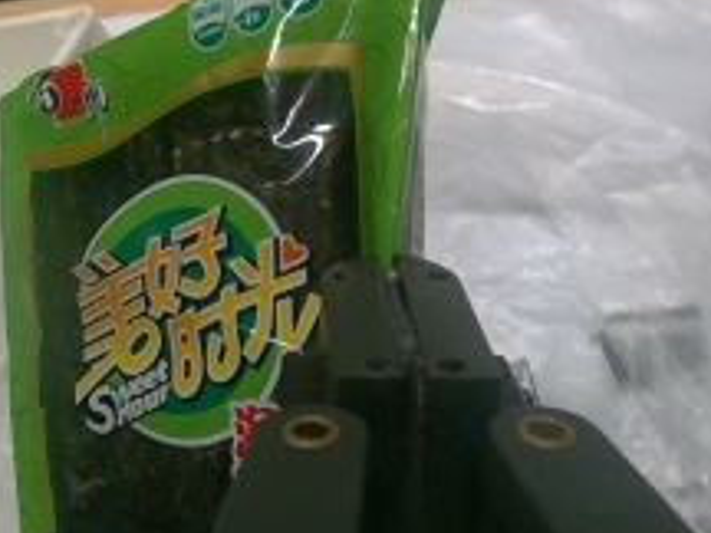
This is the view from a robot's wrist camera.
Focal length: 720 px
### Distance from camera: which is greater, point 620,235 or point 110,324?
Point 620,235 is the more distant one.

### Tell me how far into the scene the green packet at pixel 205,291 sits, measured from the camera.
0.141 metres or so.

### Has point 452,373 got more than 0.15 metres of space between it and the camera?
No

